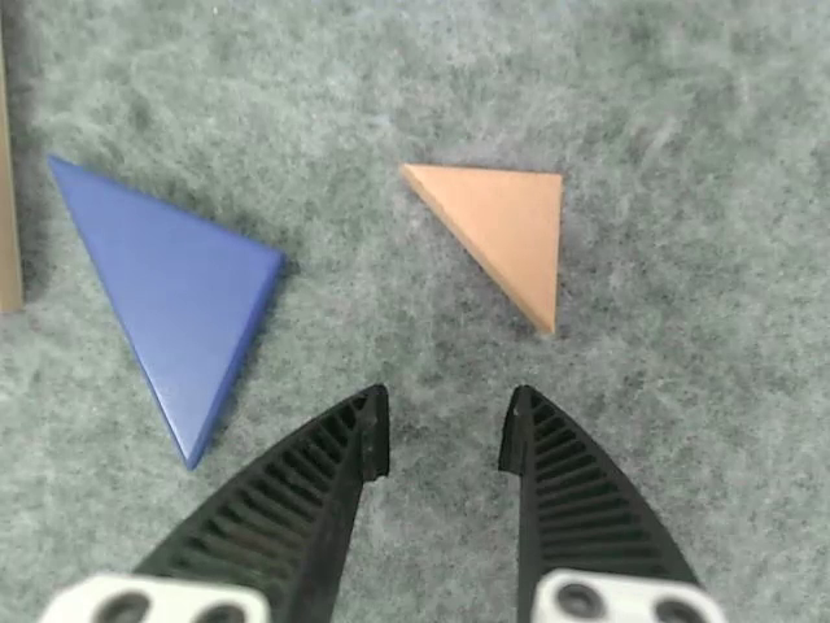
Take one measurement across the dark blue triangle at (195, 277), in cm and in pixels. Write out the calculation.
True size ≈ 3.1 cm
Edge pixels: (115, 315), (265, 245)
Apparent size = √((265 - 115)² + (315 - 245)²) = 166 px
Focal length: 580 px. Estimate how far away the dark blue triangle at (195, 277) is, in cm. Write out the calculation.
Distance from the camera = focal length × true size / apparent size = 580 × 3.1 / 166 = 10.8 cm
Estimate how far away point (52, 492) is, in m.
0.122
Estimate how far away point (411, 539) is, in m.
0.131
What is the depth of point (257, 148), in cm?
12.5
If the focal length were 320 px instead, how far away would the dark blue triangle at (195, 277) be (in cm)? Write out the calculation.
Distance from the camera = focal length × true size / apparent size = 320 × 3.1 / 166 = 6.0 cm
